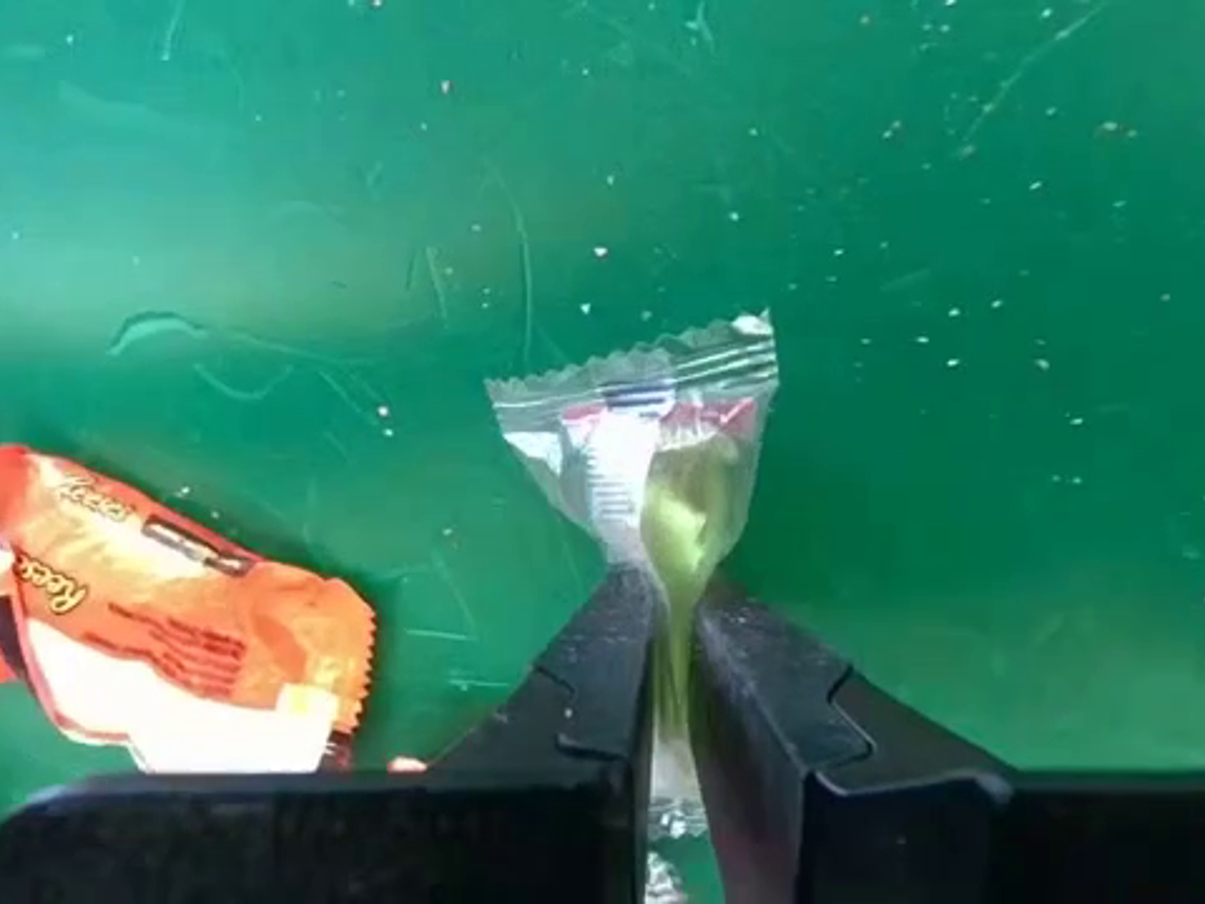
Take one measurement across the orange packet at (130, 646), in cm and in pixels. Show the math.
Real size ≈ 4.5 cm
Edge pixels: (88, 742), (188, 519)
Apparent size = √((188 - 88)² + (742 - 519)²) = 244 px
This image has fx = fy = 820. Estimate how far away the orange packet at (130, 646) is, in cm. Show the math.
Distance = focal length × real size / apparent size = 820 × 4.5 / 244 = 15.1 cm
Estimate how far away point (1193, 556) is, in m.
0.090
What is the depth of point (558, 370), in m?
0.111
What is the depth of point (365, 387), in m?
0.125
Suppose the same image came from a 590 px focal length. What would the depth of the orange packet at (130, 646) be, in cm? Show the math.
Distance = focal length × real size / apparent size = 590 × 4.5 / 244 = 10.9 cm
